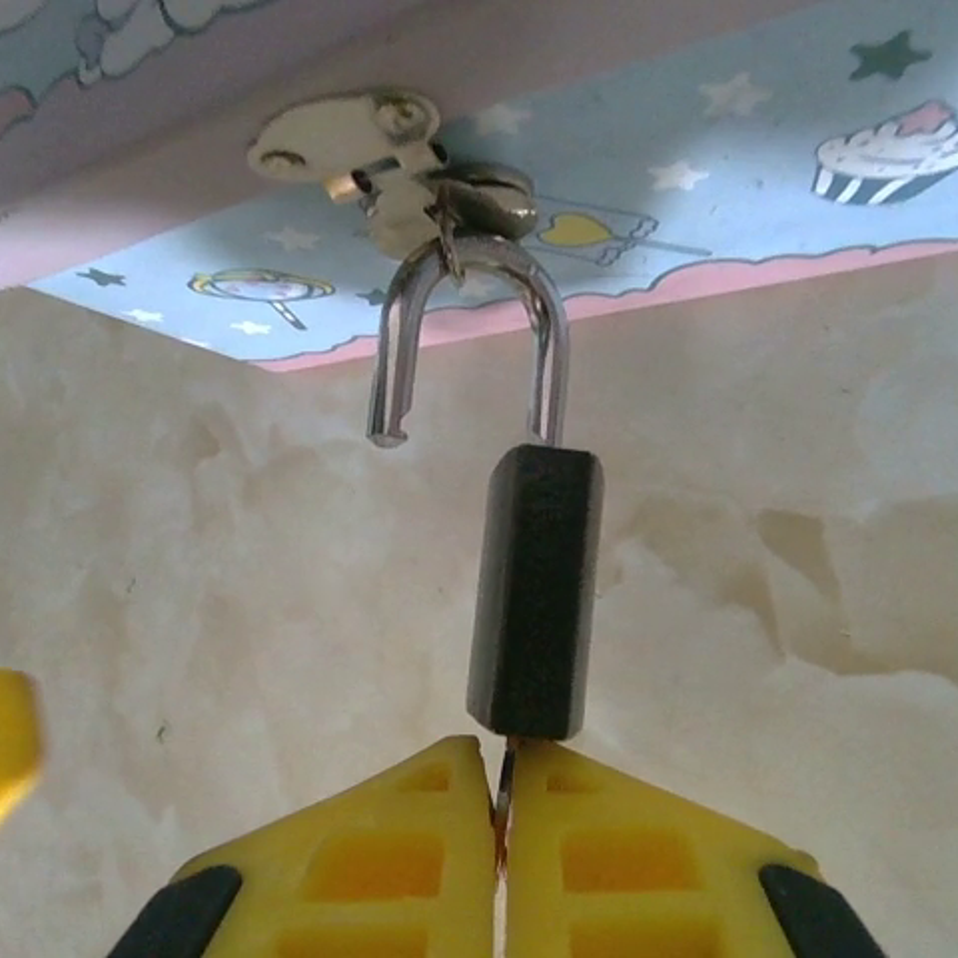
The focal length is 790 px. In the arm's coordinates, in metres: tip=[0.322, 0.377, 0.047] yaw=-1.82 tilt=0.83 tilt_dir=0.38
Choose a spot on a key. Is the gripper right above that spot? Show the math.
Key: at (505, 781)
Spot straight below the gripper: (617, 749)
Error right in the image ≈ 0.006 m (as if seen from straight overhead; perspective puts the point's pixel left of the landing spot)
Error up in the image ≈ 0.002 m
Image right, in the arm's axes = (cos(yaw), sin(yaw)) = (cos(-1.82), sin(-1.82)) = (-0.247, -0.969)
Image up, in the arm's axes = (-sin(yaw), cos(yaw)) = (0.969, -0.247)
Move = error right * image right + error up * image up = 0.006 * (-0.247, -0.969) + 0.002 * (0.969, -0.247) = (0.000, -0.006) m
New position = tip + move = (0.322, 0.377) + (0.000, -0.006) = (0.322, 0.371) m
Distance to move = sqrt(0.000^2 + (-0.006)^2) = 0.006 m
Lined up (within 0.02 m)? 0.006 < 0.02, so yes
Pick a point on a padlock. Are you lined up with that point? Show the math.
Padlock: at (535, 589)
Spot straight below the gripper: (617, 749)
Error right in the image ≈ 0.012 m (as if seen from straight overhead; perspective puts the point's pixel left of the landing spot)
Error up in the image ≈ 0.022 m
Image right, in the arm's axes = (cos(yaw), sin(yaw)) = (cos(-1.82), sin(-1.82)) = (-0.247, -0.969)
Image up, in the arm's axes = (-sin(yaw), cos(yaw)) = (0.969, -0.247)
Move = error right * image right + error up * image up = 0.012 * (-0.247, -0.969) + 0.022 * (0.969, -0.247) = (0.018, -0.017) m
New position = tip + move = (0.322, 0.377) + (0.018, -0.017) = (0.340, 0.360) m
Distance to move = sqrt(0.018^2 + (-0.017)^2) = 0.025 m
Lined up (within 0.02 m)? 0.025 >= 0.02, so no
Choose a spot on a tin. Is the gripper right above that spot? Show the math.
Tin: at (851, 160)
Spot straight below the gripper: (617, 749)
Error right in the image ≈ 0.044 m
Error up in the image ≈ 0.070 m
Image right, in the arm's axes = (cos(yaw), sin(yaw)) = (cos(-1.82), sin(-1.82)) = (-0.247, -0.969)
Image up, in the arm's axes = (-sin(yaw), cos(yaw)) = (0.969, -0.247)
Move = error right * image right + error up * image up = 0.044 * (-0.247, -0.969) + 0.070 * (0.969, -0.247) = (0.057, -0.060) m
New position = tip + move = (0.322, 0.377) + (0.057, -0.060) = (0.379, 0.317) m
Distance to move = sqrt(0.057^2 + (-0.060)^2) = 0.083 m
Lined up (within 0.02 m)? 0.083 >= 0.02, so no
